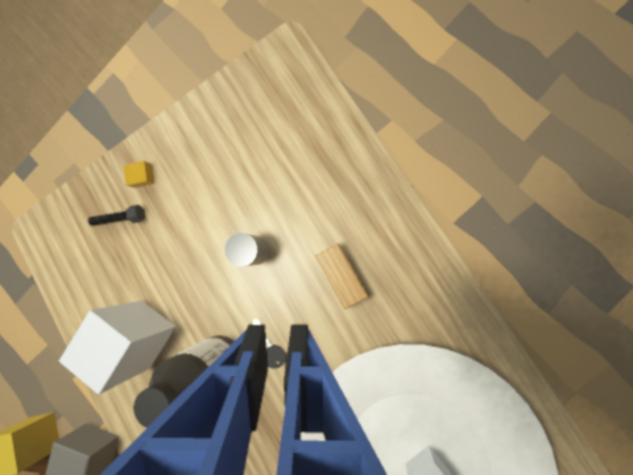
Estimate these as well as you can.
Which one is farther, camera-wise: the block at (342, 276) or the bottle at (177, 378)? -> block
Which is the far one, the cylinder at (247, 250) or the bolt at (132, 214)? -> bolt
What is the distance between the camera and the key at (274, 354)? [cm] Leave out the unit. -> 37.0
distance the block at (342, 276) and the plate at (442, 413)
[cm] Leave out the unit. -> 16.7
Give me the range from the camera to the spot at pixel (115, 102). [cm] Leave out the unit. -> 42.2
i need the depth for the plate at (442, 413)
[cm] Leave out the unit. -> 34.2
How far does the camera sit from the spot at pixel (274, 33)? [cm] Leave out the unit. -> 39.5
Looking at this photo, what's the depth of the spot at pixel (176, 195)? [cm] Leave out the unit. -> 40.1
